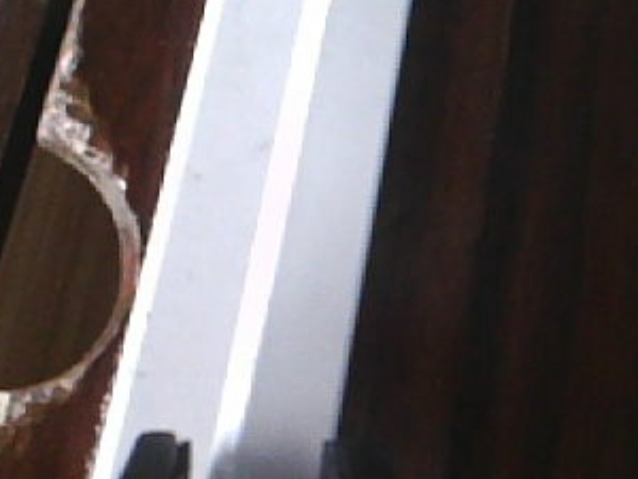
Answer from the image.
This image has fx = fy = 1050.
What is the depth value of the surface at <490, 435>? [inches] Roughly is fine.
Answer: Estimated at 10 in.
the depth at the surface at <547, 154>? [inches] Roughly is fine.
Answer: I'd estimate 10 in.
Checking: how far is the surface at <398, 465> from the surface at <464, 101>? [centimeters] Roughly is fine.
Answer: About 6 cm.
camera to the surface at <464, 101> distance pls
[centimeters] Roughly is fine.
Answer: It's roughly 19 cm from the lens.
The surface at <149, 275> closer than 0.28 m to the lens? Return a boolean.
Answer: True
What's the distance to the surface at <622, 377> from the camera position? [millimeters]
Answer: Estimated at 264 mm.
